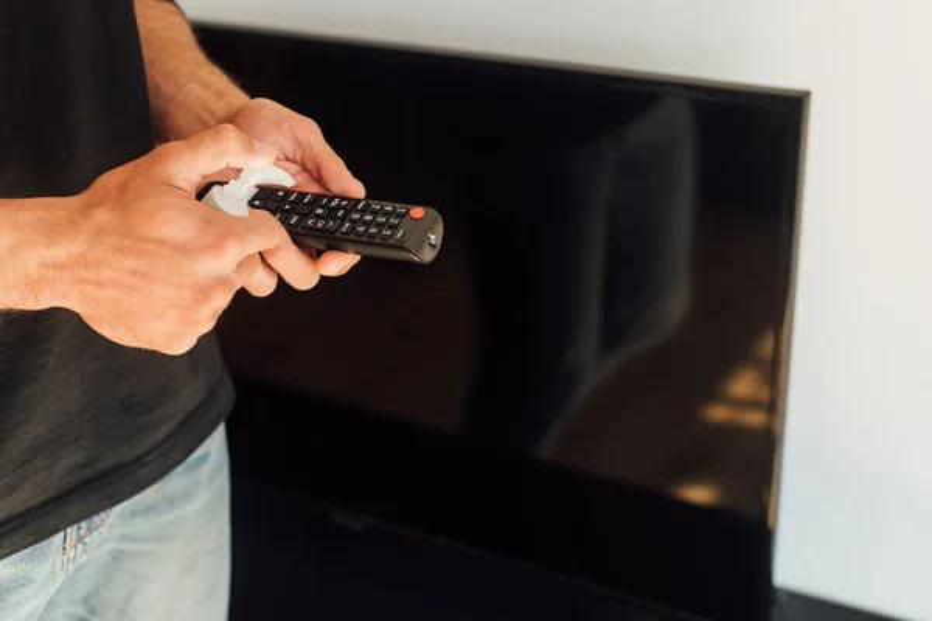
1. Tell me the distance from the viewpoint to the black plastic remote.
Roughly 95.5 cm.
